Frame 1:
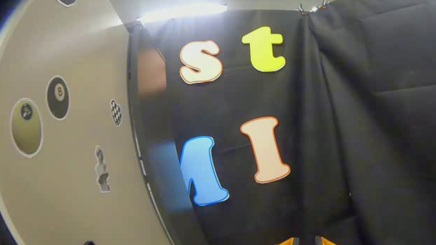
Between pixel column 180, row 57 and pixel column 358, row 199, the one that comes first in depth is pixel column 358, row 199.
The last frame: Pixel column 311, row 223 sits 913 millimetres from the camera.
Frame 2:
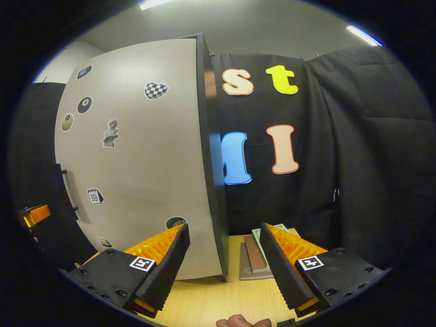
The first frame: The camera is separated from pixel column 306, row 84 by 988 millimetres.
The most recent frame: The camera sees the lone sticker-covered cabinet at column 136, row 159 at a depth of 265 millimetres.
